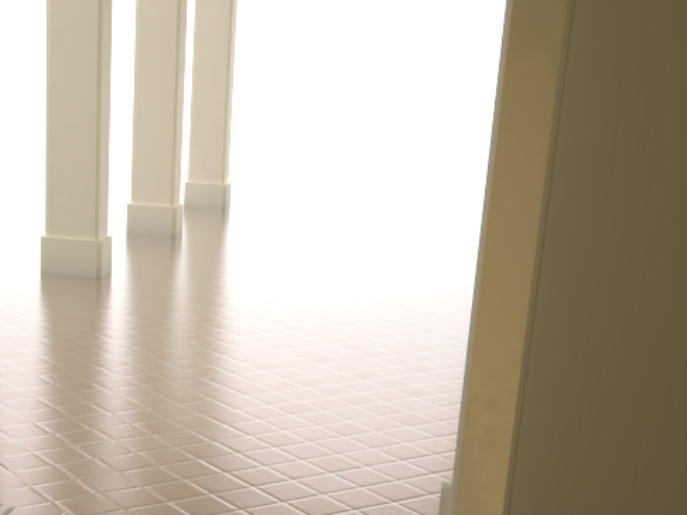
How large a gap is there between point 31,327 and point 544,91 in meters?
7.70

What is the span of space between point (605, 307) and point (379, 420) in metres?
8.29

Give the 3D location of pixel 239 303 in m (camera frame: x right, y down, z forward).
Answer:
(-1.10, 0.48, 13.28)

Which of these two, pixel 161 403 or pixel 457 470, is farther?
pixel 161 403

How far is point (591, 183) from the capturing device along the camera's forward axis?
1064 mm

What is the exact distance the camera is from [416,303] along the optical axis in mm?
13960

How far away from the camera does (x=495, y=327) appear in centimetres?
485

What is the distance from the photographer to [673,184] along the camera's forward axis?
65 centimetres

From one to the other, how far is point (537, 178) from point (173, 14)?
1364 centimetres

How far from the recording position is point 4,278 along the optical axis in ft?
45.6

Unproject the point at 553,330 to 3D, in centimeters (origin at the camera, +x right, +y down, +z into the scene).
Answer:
(21, 7, 126)

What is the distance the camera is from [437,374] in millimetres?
10674

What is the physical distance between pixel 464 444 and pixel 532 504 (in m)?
3.70

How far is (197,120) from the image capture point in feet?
71.3

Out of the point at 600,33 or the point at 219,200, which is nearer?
the point at 600,33

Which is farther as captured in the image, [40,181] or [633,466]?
[40,181]

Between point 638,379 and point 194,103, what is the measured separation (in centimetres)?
2136

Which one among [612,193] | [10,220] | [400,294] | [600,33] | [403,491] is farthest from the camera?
[10,220]

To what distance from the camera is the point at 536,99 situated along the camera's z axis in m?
4.72

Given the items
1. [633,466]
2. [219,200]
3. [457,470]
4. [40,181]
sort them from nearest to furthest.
1. [633,466]
2. [457,470]
3. [219,200]
4. [40,181]

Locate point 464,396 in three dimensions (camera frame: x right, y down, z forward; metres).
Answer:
(0.54, 0.62, 5.58)

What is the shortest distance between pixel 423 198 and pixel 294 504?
18.8m

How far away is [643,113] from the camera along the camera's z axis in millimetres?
798
